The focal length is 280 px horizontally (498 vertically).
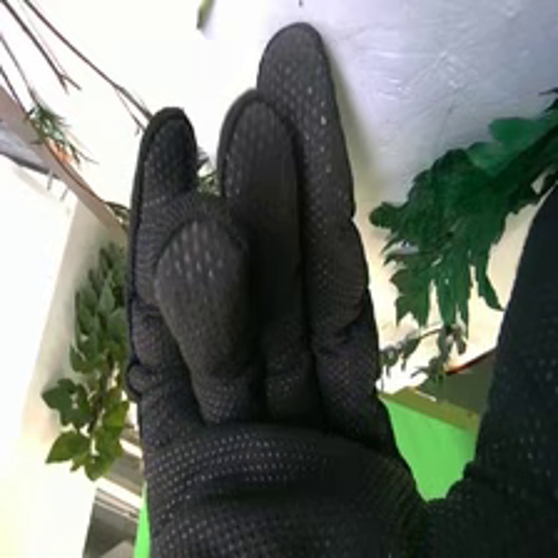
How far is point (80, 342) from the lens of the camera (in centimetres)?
257.3

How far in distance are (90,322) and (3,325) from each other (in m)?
0.570

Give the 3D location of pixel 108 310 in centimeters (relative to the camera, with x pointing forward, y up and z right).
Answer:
(258.4, -17.1, -160.3)

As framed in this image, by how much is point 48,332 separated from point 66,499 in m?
0.974

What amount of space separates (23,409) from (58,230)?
858mm

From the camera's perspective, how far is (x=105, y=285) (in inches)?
101.96

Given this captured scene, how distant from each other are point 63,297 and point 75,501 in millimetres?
1197

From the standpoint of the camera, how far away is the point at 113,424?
2.659 meters

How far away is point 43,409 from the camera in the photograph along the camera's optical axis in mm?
2393

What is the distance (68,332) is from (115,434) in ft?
2.222

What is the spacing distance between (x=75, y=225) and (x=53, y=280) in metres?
0.315

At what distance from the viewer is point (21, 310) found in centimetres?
222.9

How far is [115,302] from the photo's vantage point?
102.98 inches

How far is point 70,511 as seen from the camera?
2.727 m

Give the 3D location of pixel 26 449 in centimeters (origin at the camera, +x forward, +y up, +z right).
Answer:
(229.1, -79.5, -209.6)

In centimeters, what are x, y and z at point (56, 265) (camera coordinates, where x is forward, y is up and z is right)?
(239.6, 5.8, -194.0)

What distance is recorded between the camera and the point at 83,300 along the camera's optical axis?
2.614m

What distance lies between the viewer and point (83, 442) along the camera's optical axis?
101.03 inches
